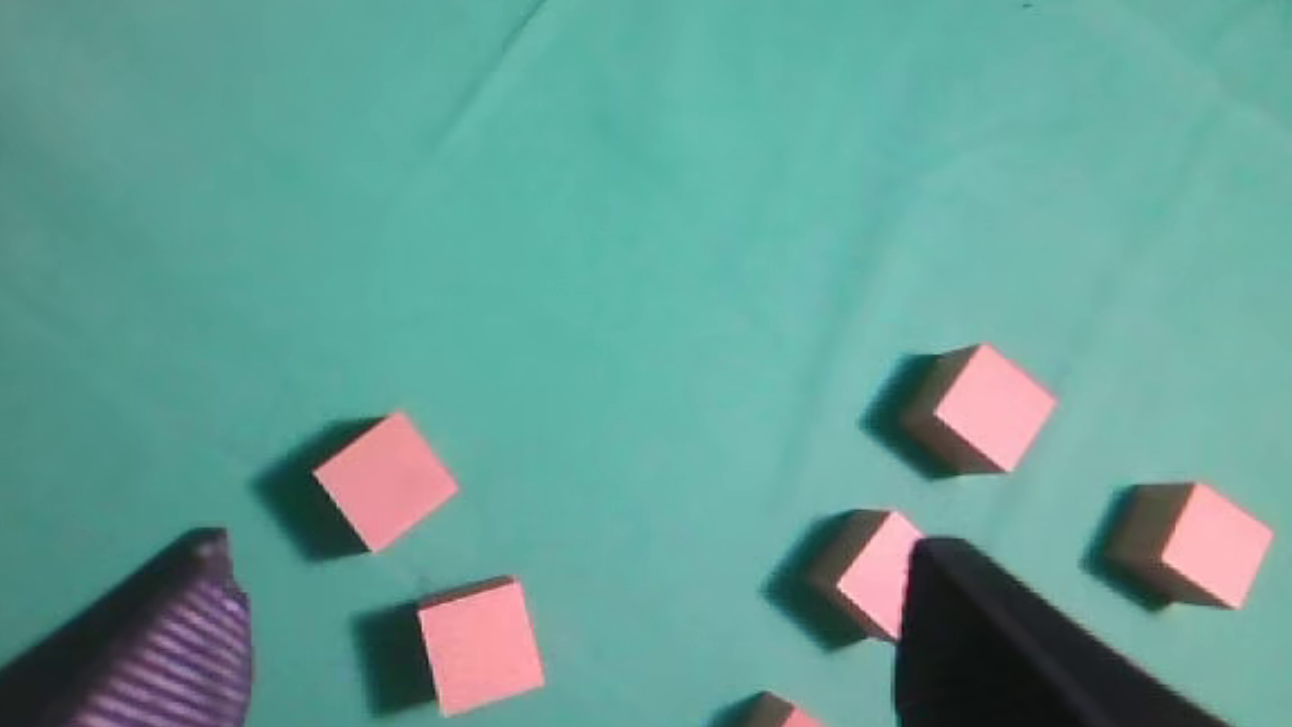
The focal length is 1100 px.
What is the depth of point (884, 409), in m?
0.372
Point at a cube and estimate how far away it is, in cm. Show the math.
Pixel: (481, 649)
Edges: (464, 586), (495, 701)
Size in pixels = √((495 - 464)² + (701 - 586)²) = 119 px
True size ≈ 3.3 cm
Depth = focal length × true size / size in pixels = 1100 × 3.3 / 119 = 30.5 cm
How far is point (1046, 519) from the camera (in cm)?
37.6
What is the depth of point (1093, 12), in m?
0.415
